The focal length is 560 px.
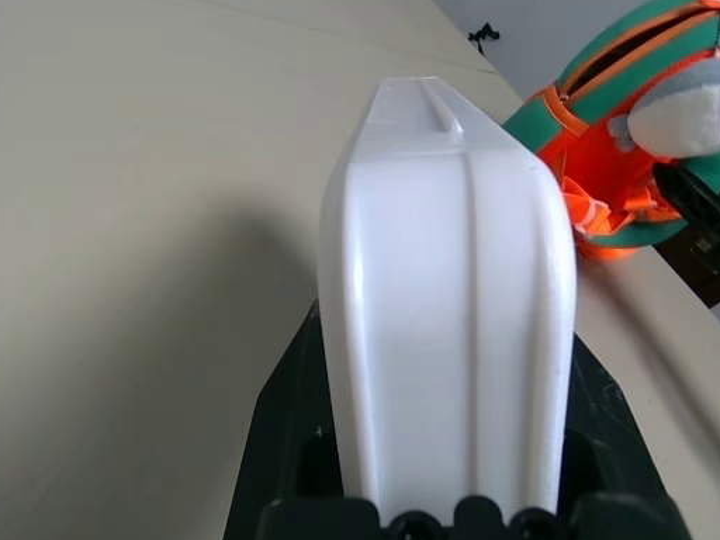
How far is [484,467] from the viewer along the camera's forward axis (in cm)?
7.0

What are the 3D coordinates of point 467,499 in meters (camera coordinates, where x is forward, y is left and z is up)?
(0.067, -0.013, -0.028)

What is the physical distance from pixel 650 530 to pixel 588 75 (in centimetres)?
48.1

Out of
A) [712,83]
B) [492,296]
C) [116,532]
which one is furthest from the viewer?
[712,83]

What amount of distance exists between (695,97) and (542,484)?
405mm

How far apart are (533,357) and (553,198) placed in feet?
0.065

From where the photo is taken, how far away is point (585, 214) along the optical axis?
447 millimetres

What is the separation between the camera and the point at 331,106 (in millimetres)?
437

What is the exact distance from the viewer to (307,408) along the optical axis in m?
0.082

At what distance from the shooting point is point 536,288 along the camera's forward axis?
0.066 metres

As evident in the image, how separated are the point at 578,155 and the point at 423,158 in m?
0.436

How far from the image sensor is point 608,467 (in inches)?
2.73

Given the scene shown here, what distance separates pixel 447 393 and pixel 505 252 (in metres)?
0.019

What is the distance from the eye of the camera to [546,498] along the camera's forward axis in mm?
70

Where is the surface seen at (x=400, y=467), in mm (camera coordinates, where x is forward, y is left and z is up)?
(70, -5, -25)

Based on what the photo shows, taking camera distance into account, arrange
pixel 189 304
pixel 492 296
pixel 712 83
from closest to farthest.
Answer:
pixel 492 296, pixel 189 304, pixel 712 83

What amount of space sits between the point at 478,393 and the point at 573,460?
0.020m

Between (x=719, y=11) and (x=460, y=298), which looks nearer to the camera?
(x=460, y=298)

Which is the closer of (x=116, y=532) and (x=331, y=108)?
(x=116, y=532)

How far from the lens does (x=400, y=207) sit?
67 millimetres

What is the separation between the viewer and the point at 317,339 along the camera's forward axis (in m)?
0.095

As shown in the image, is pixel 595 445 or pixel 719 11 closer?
pixel 595 445

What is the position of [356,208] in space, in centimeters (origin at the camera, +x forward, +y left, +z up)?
(6.7, 0.0, 0.7)
